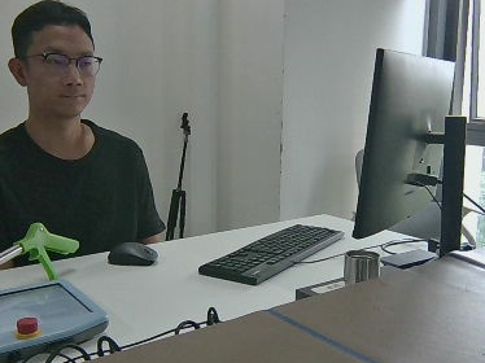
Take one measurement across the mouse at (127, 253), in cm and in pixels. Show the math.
Real size ≈ 9.9 cm
Edges: (109, 253), (156, 253)
Size in the image = 156 - 109 = 47 px
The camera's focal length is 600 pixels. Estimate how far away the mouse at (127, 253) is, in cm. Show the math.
Distance from the camera = focal length × real size / size in the image = 600 × 9.9 / 47 = 126.4 cm
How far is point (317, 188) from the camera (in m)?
2.604
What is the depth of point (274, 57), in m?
2.405
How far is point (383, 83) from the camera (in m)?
0.977
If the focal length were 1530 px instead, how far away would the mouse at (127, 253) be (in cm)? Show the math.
Distance from the camera = focal length × real size / size in the image = 1530 × 9.9 / 47 = 322.3 cm
